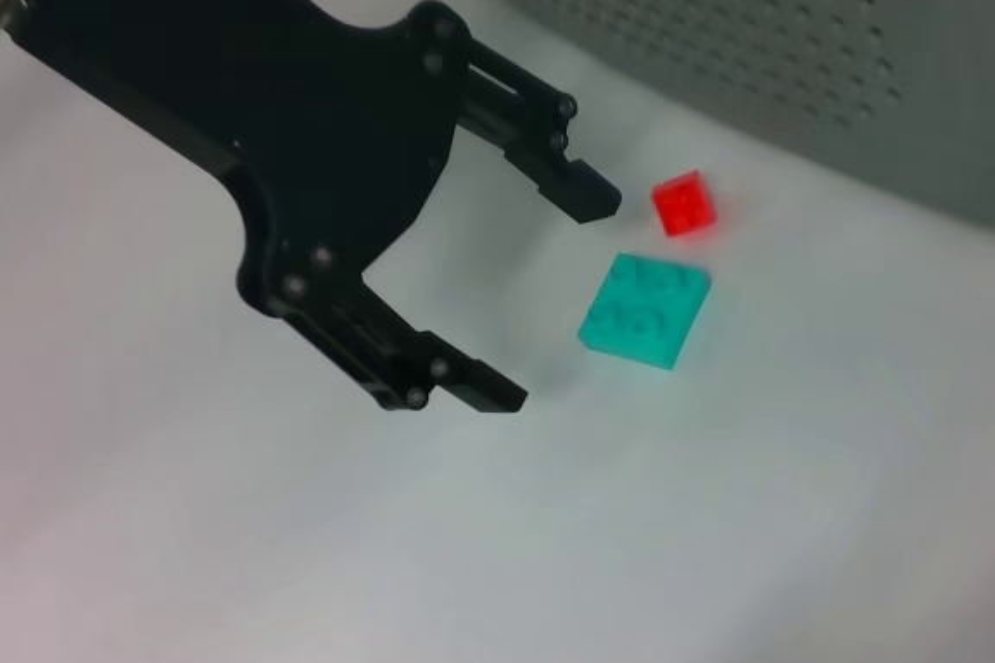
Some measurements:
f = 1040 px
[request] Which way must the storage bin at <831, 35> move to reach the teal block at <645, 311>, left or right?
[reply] left
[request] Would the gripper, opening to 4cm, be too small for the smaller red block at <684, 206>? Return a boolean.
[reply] false
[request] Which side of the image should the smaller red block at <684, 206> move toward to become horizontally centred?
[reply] left
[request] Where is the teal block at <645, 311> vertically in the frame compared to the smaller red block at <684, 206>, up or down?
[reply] down
